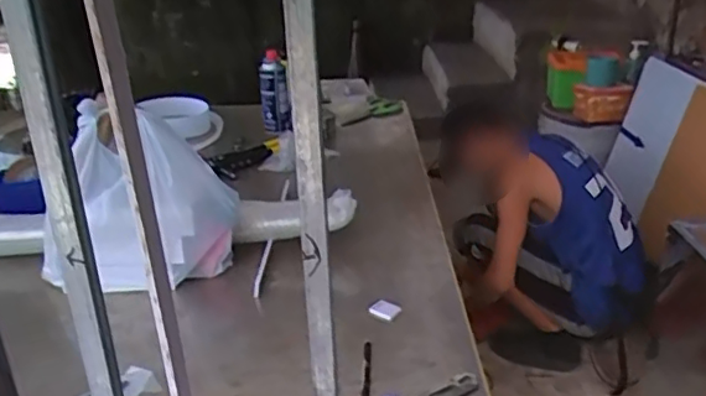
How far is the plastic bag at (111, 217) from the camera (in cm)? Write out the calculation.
Edges: (46, 213), (237, 213)
Real span ~ 27.3 cm
Span in pixels = 237 - 46 = 191 px
Focal length ~ 690 px
Depth = focal length * real span / span in pixels = 690 * 27.3 / 191 = 98.6 cm
